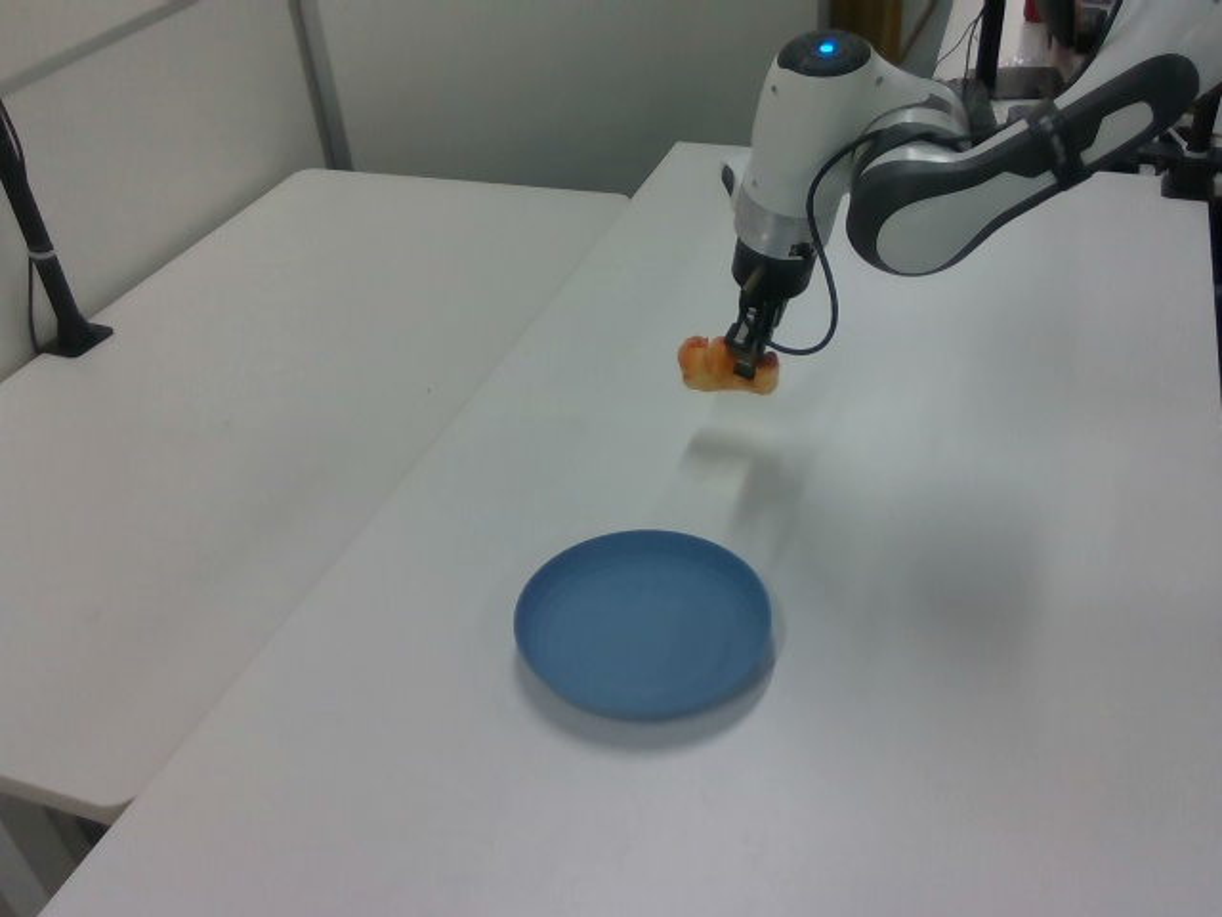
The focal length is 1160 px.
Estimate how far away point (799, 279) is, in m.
1.055
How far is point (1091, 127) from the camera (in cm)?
82.8
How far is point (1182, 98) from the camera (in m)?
0.819
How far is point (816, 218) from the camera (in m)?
0.990
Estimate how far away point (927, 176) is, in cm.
86.6
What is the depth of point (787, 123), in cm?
92.4
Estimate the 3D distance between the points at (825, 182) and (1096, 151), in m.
0.213
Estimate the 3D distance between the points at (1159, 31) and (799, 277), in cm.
34.9
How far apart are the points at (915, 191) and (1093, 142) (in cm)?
12.6
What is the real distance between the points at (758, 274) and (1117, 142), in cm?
31.9
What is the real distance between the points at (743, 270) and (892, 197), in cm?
20.7
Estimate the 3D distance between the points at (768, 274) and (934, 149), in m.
0.202
